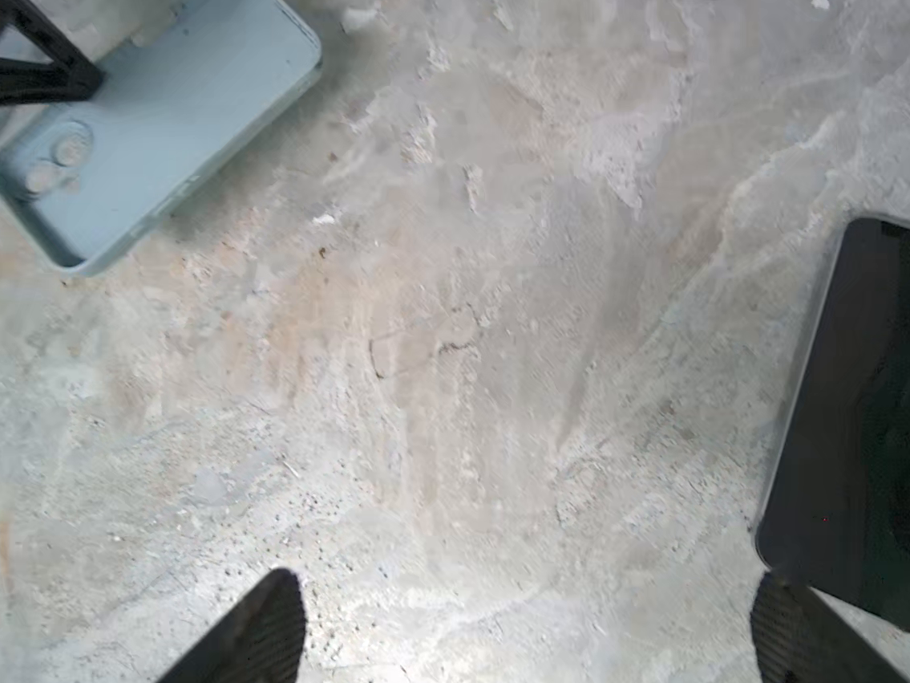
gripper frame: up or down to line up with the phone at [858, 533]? In the end effector's frame, the vertical direction toward the phone at [858, 533] is down.
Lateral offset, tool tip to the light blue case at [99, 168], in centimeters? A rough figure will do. The side-to-side move that centers the gripper on the light blue case at [99, 168] is 19 cm to the left.
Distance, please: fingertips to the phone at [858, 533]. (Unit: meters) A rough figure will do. Right now, the phone at [858, 533] is 0.18 m from the gripper tips.
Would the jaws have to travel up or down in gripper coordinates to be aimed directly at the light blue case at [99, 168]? In gripper coordinates, pointing straight at the light blue case at [99, 168] requires the gripper to move up.
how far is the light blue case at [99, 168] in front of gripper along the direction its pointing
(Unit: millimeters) Counting only the direction the gripper points, the light blue case at [99, 168] is ahead of the jaw tips by 187 mm.
